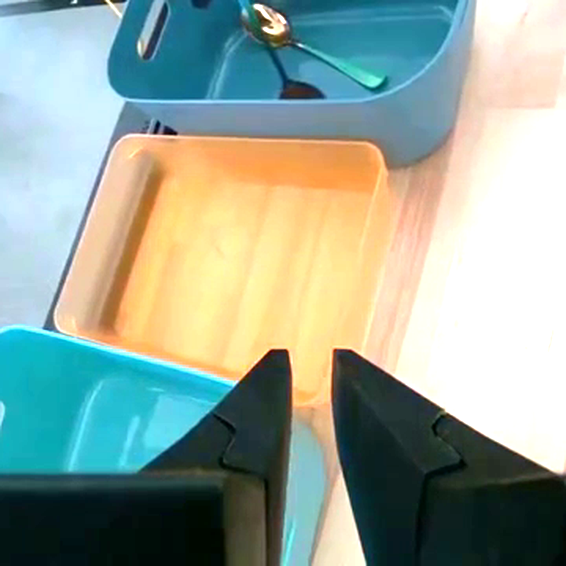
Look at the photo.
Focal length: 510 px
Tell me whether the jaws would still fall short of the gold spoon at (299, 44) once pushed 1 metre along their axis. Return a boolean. false
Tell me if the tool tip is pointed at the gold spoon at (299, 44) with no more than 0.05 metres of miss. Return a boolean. false
